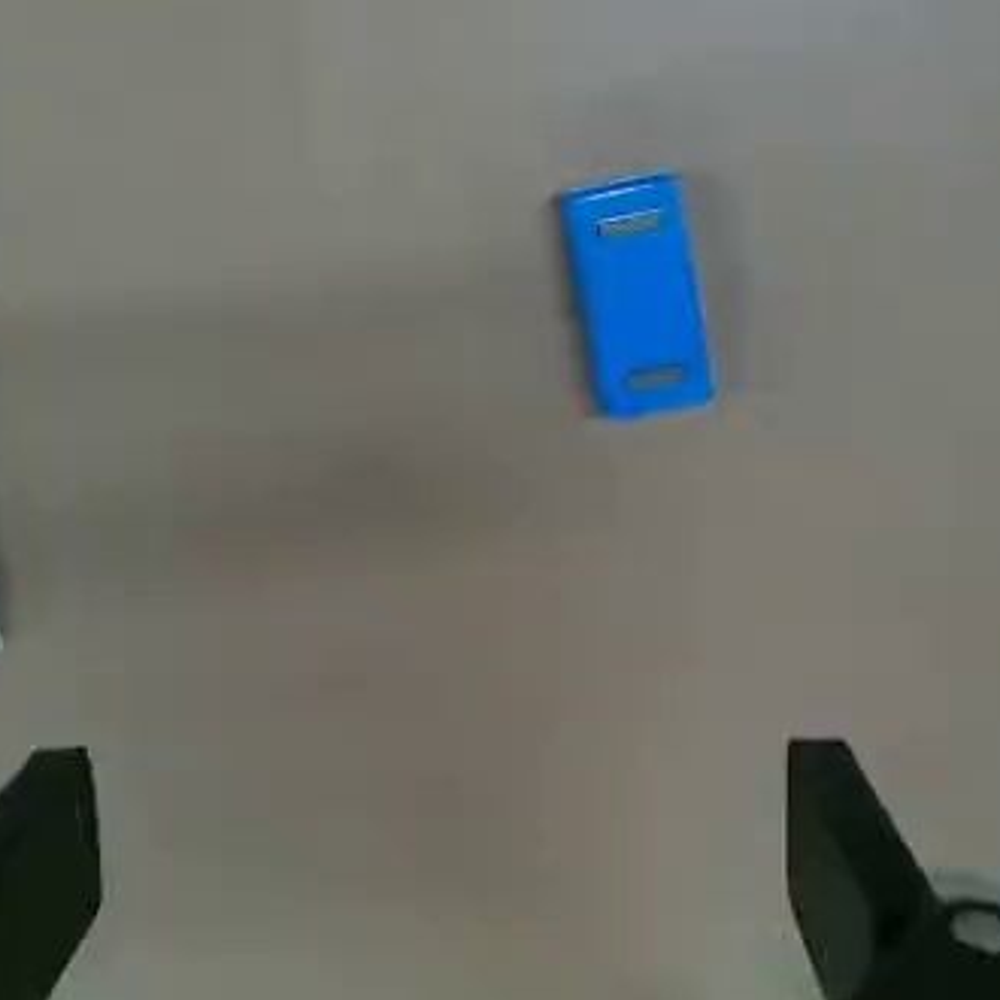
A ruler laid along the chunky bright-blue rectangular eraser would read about 10.8cm.
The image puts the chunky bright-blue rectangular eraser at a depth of 53.4cm.
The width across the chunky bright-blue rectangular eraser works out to 5.5cm.
